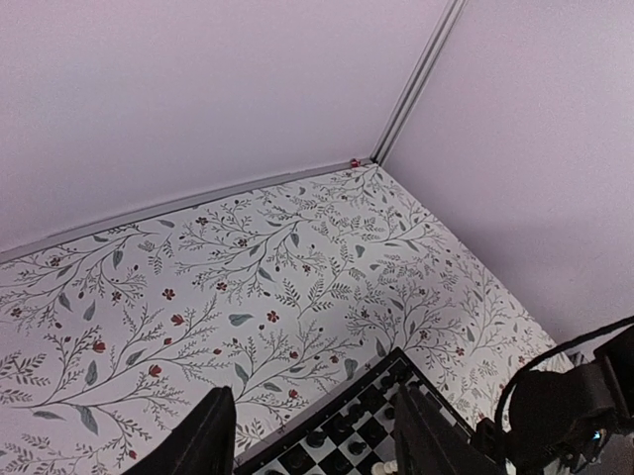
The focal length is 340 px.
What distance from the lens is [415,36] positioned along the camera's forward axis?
62.3cm

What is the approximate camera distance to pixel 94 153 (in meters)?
0.384

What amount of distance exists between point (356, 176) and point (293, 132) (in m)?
0.200

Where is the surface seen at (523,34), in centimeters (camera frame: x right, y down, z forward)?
(43.3, -41.1, 52.3)

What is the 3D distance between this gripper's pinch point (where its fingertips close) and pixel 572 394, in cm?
19.9

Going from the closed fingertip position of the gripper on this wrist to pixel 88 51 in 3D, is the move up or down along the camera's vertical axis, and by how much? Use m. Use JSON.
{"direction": "up", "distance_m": 0.256}

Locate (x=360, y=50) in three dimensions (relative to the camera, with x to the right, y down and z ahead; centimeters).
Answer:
(8.6, -34.0, 56.6)

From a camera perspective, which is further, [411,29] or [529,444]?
[411,29]

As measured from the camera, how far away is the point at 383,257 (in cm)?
59.8

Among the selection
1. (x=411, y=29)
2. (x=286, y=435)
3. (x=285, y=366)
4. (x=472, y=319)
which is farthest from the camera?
(x=411, y=29)

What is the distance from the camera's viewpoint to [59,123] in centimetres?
31.8

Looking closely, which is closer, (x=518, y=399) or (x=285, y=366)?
(x=518, y=399)

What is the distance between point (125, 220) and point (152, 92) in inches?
7.77

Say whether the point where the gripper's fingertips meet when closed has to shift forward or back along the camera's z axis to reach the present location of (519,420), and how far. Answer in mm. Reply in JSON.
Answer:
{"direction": "forward", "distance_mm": 96}

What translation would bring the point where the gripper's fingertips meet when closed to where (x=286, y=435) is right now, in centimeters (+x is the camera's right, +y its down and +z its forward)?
(-3.0, 16.8, 22.7)

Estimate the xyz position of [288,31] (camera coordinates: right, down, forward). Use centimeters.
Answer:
(-3.8, -30.4, 44.7)

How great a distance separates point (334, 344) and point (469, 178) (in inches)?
20.47

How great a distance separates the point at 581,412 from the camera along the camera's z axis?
0.153m

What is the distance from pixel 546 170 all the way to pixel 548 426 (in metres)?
0.584

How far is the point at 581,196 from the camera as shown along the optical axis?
53.7 centimetres

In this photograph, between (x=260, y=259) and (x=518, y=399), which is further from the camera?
(x=260, y=259)

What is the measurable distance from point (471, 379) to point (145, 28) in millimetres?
670

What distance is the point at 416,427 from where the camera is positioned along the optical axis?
0.073 meters

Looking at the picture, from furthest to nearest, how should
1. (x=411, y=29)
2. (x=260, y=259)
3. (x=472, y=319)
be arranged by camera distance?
(x=411, y=29) → (x=472, y=319) → (x=260, y=259)

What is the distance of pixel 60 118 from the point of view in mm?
315

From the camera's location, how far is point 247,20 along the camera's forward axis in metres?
0.391

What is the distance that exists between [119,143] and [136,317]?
0.767 feet
